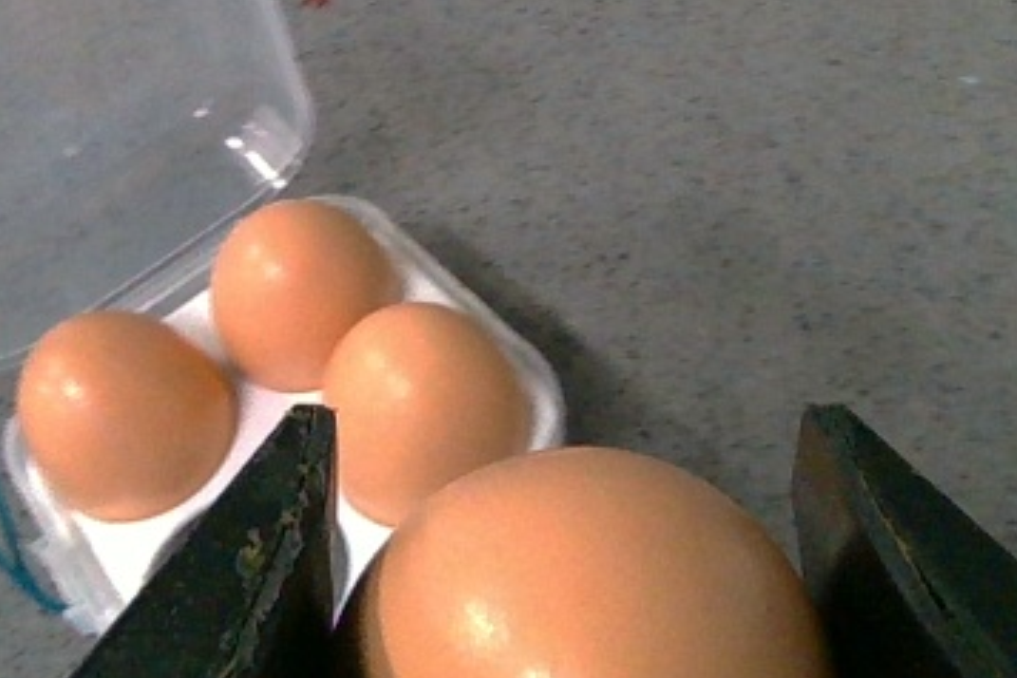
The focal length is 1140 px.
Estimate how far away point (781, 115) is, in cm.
31.4
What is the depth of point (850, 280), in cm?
27.0
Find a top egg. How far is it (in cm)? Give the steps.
Pixel: (297, 274)
Opposite edges: (232, 354), (357, 221)
Size in the image = √((357 − 232)² + (354 − 221)²) = 183 px
Real size ≈ 3.9 cm
Distance = focal length × real size / size in the image = 1140 × 3.9 / 183 = 24.3 cm
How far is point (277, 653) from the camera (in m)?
0.076
